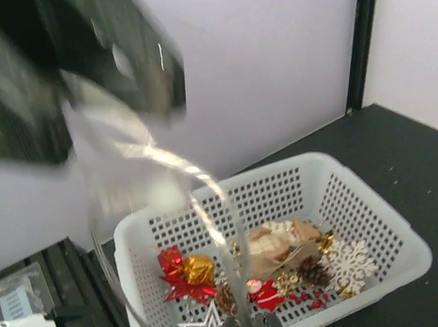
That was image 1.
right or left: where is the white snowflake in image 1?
Right.
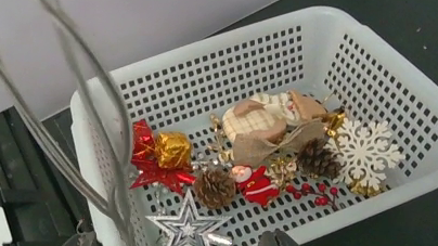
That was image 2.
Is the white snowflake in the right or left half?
Right.
